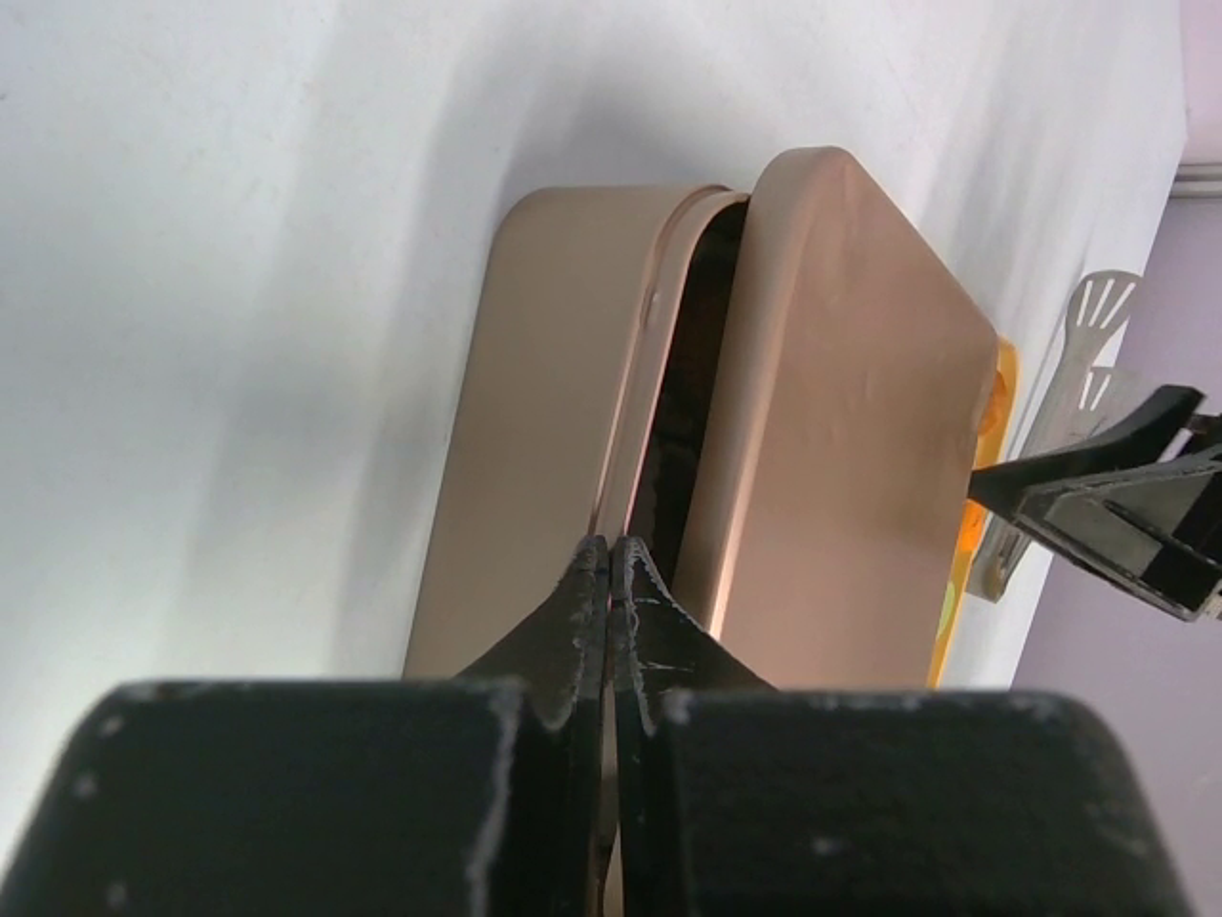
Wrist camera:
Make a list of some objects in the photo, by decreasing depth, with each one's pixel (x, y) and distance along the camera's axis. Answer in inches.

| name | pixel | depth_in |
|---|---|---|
| gray slotted spatula | [1098, 306] | 22.9 |
| orange plastic object | [995, 421] | 17.7 |
| beige plastic box | [783, 390] | 6.1 |

